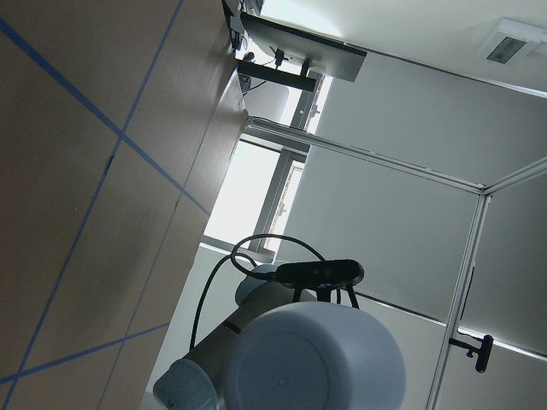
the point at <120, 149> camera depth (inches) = 27
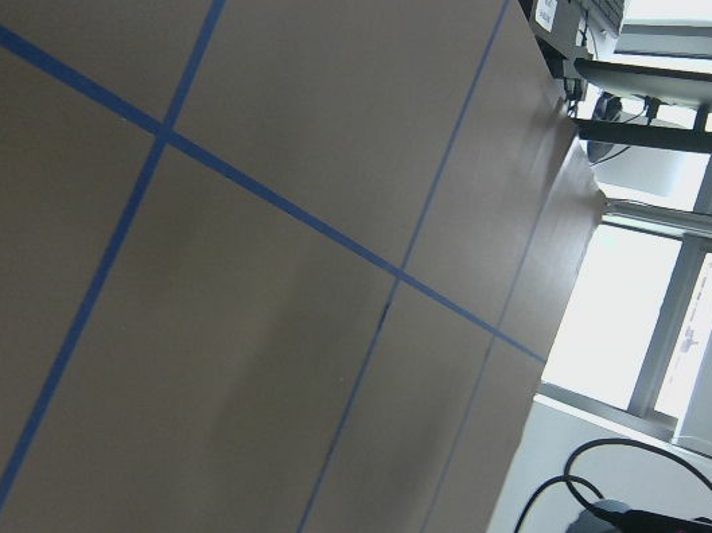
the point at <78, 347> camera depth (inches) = 17
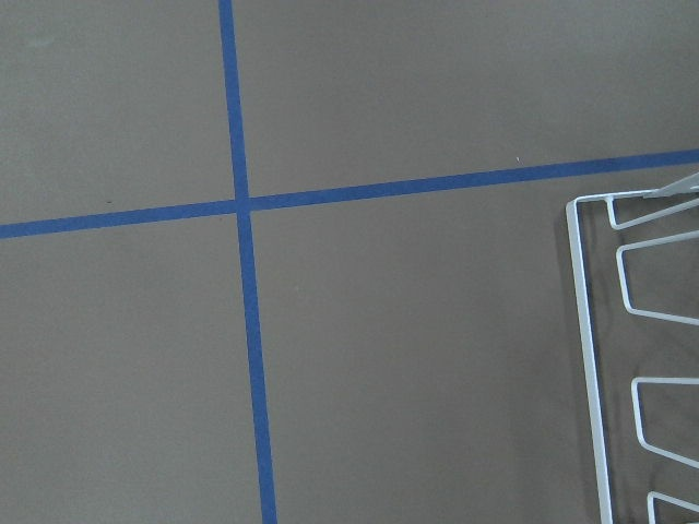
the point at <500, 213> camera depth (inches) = 14
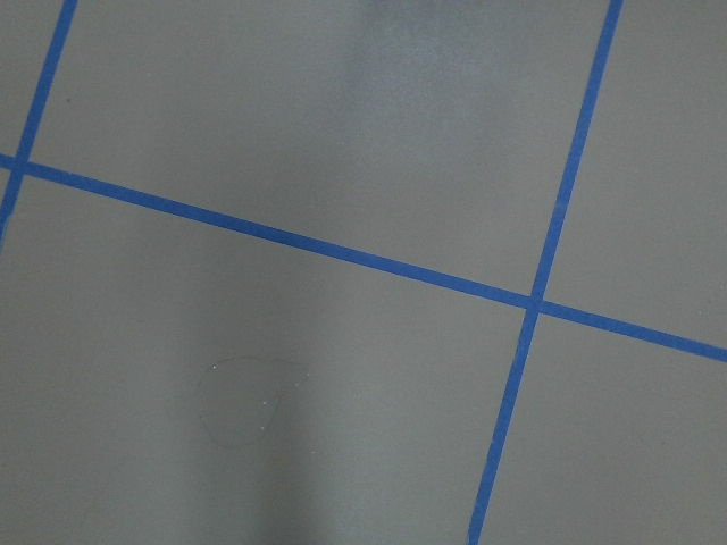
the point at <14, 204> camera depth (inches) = 15
